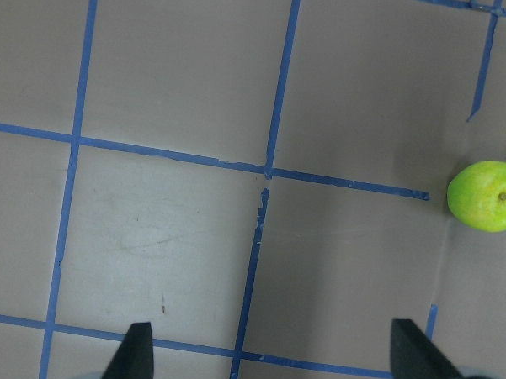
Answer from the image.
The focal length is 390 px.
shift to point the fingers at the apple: Right: 9.8 in, up: 0.9 in
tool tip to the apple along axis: 11.0 in
